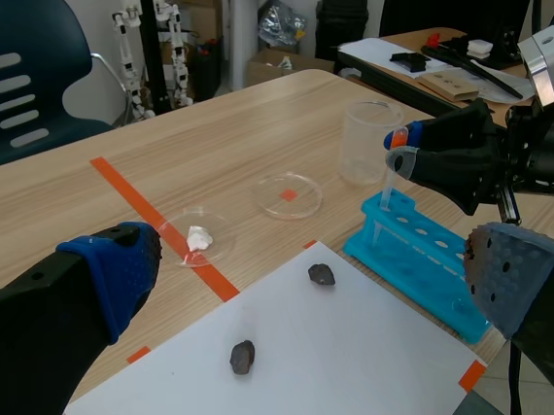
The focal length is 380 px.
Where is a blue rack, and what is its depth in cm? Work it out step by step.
Position in the image: (421, 267)
Edge pixels: (405, 294), (450, 232)
Apparent size = √((450 - 405)² + (294 - 232)²) = 77 px
Physical size ≈ 7.5 cm
Depth = focal length · physical size / apparent size = 380 · 7.5 / 77 = 37.0 cm
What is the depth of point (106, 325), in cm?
9.3
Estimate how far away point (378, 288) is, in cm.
40.1
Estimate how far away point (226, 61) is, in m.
2.37
